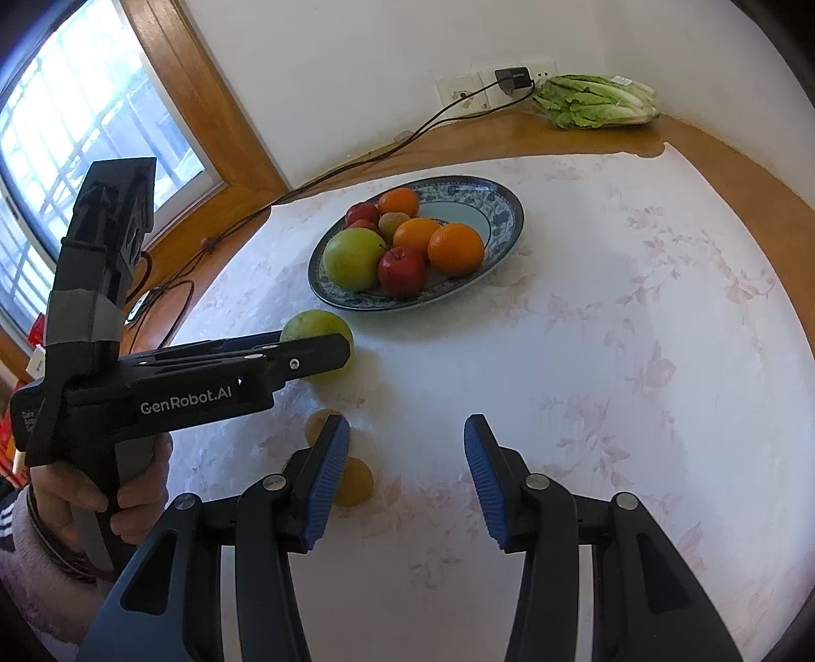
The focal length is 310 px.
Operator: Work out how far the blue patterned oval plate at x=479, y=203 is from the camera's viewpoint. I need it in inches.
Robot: I'd estimate 9.7 in.
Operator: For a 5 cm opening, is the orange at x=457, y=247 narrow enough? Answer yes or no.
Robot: yes
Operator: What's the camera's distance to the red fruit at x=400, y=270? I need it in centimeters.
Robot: It's roughly 18.6 cm from the lens.
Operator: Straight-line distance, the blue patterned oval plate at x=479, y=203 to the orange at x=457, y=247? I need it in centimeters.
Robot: Somewhere around 9.6 cm.
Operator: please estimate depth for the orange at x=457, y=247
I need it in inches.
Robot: 7.1 in from the camera.
